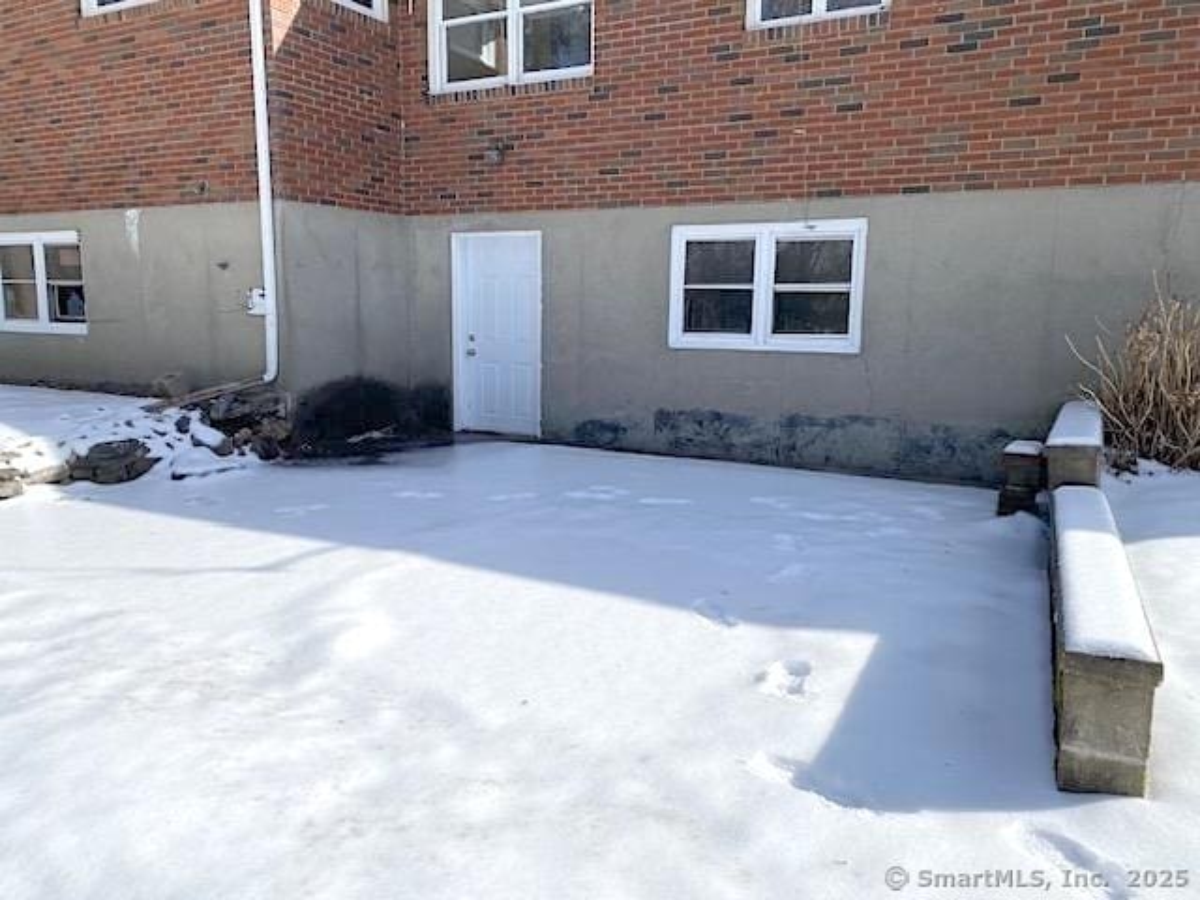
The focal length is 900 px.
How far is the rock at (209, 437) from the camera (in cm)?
772.7
